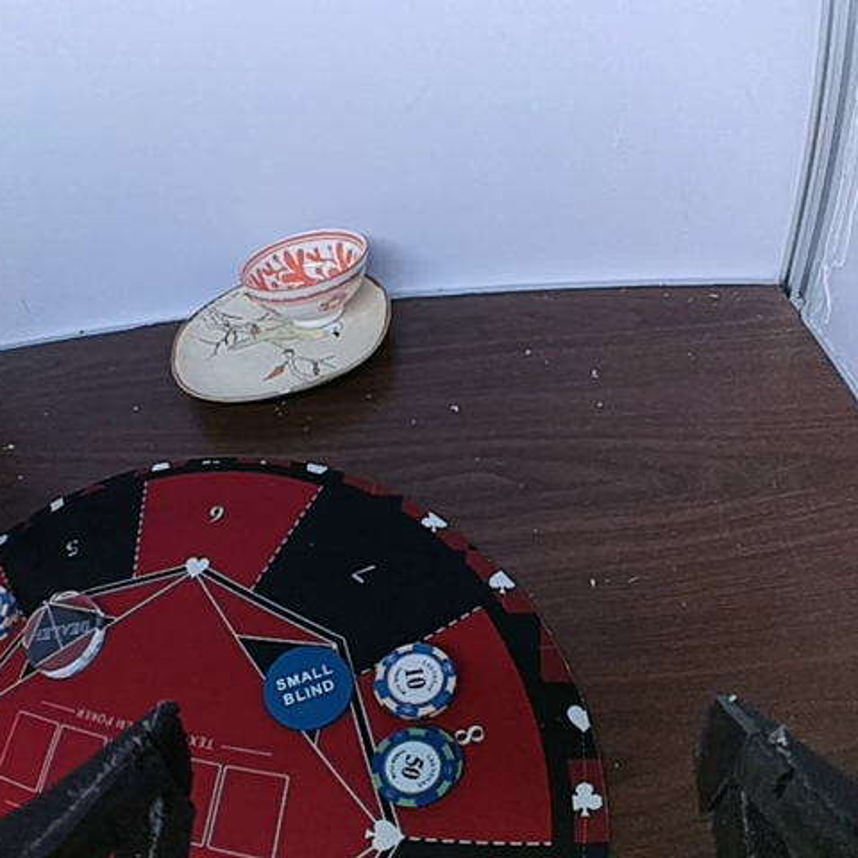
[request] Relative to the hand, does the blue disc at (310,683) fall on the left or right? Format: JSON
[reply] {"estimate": "left"}
